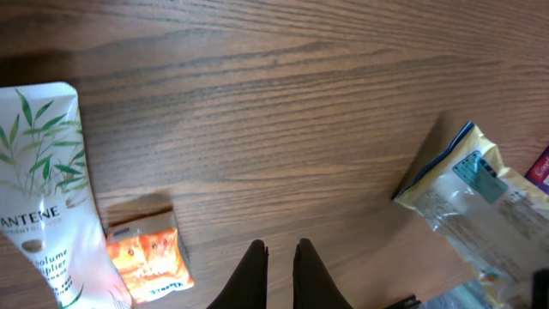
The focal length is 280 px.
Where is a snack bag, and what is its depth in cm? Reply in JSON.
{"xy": [481, 205], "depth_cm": 30.6}
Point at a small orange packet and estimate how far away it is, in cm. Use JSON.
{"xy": [143, 251], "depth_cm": 21.2}
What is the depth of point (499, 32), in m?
0.319
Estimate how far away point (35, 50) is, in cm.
15.3
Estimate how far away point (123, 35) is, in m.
0.168
